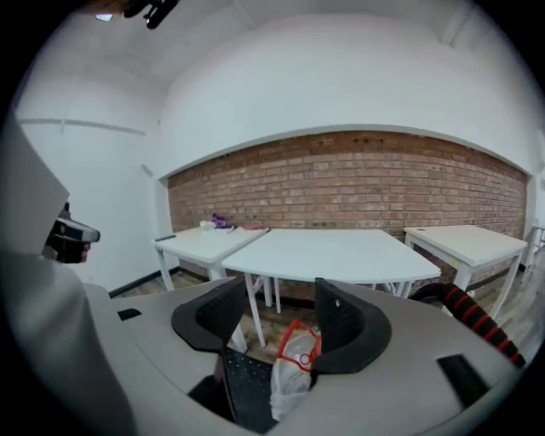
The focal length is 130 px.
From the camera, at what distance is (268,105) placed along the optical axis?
753 millimetres

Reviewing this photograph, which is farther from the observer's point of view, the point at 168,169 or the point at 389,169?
the point at 168,169

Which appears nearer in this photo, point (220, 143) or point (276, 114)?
point (276, 114)

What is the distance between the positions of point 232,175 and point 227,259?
836 millimetres

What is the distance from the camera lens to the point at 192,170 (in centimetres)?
128.7

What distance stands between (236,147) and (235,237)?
0.70 metres

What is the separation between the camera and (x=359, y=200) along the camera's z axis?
788 millimetres

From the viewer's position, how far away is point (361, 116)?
581 millimetres

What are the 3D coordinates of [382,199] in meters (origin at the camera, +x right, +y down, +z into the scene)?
(0.707, -0.116, 0.731)

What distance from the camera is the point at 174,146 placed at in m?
1.15

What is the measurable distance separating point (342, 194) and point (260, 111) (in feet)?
2.77

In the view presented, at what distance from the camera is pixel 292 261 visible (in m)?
0.47

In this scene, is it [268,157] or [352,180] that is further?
[268,157]

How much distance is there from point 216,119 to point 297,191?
37.63 inches

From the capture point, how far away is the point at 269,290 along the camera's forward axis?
1067 mm

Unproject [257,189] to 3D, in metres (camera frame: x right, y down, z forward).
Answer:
(-0.171, -0.224, 1.032)

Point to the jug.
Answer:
(293, 365)

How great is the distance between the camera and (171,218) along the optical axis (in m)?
1.57
